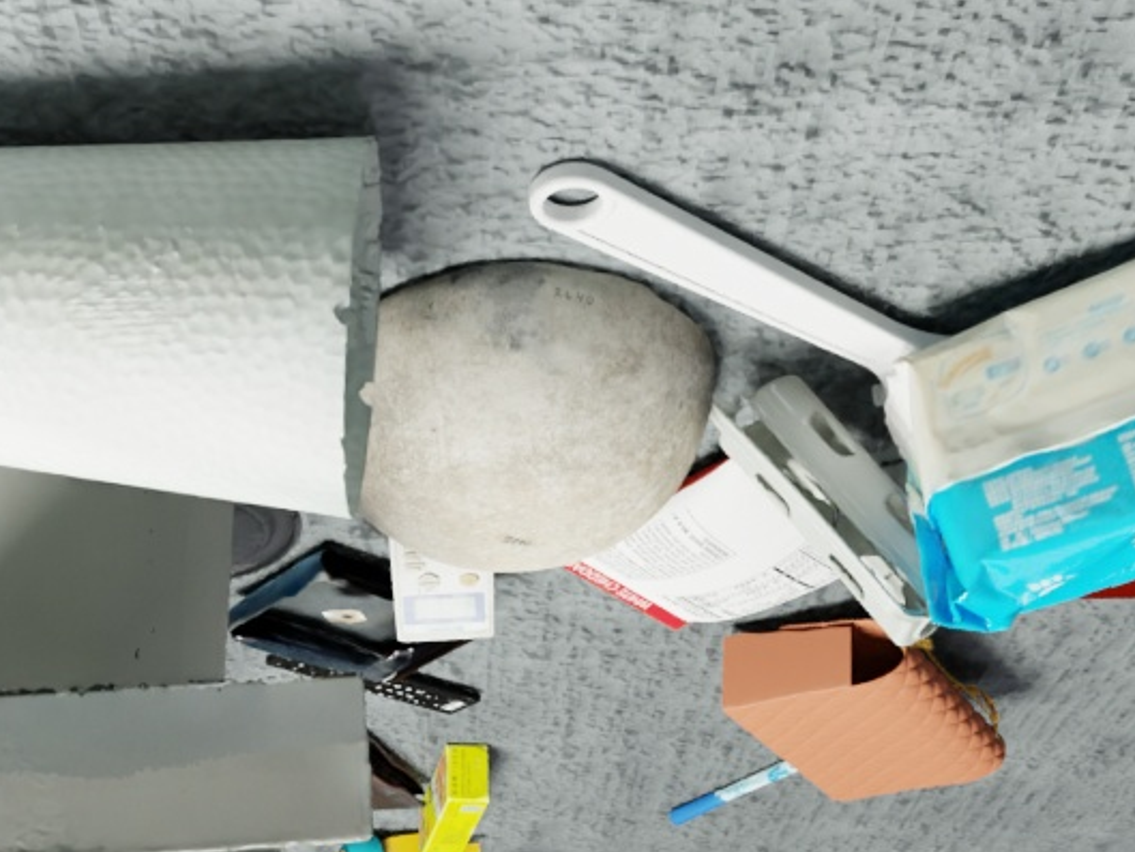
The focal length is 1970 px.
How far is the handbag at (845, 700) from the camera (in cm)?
113.8
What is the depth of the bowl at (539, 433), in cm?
83.1
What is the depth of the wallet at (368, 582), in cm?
105.5
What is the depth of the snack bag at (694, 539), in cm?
96.5
